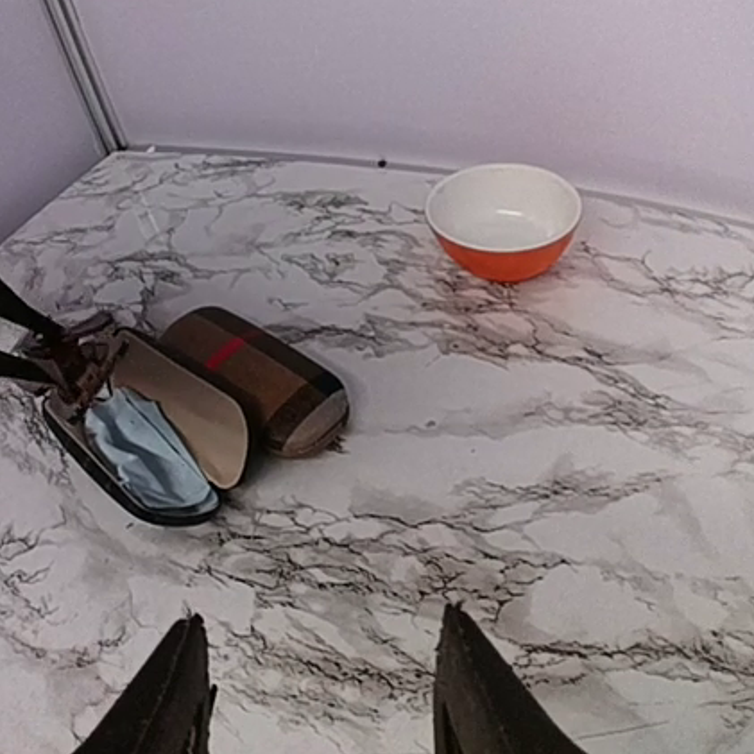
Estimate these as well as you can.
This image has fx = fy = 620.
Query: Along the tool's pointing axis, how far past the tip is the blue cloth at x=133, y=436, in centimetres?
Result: 25.9 cm from the fingertips.
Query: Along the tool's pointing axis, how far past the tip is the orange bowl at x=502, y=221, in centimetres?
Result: 40.3 cm from the fingertips.
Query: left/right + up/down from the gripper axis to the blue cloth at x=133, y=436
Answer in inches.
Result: In gripper coordinates, pointing the fingers straight at the blue cloth at x=133, y=436 calls for a shift of 4.7 in to the left and 5.6 in down.
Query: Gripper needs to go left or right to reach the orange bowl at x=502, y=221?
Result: Right.
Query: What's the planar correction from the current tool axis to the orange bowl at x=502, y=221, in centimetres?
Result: You'd move 15.1 cm to the right and 3.9 cm down.
